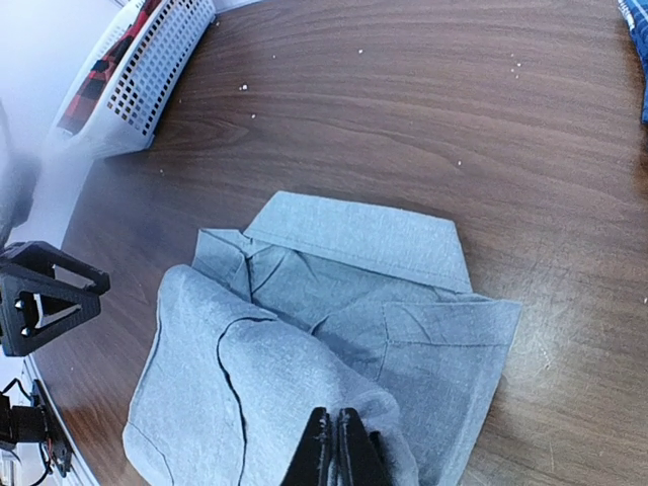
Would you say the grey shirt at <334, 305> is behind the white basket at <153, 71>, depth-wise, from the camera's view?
No.

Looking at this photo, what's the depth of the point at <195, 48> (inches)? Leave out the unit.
17.7

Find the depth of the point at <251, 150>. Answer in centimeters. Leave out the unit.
30.8

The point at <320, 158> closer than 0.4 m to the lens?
Yes.

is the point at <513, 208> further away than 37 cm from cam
No.

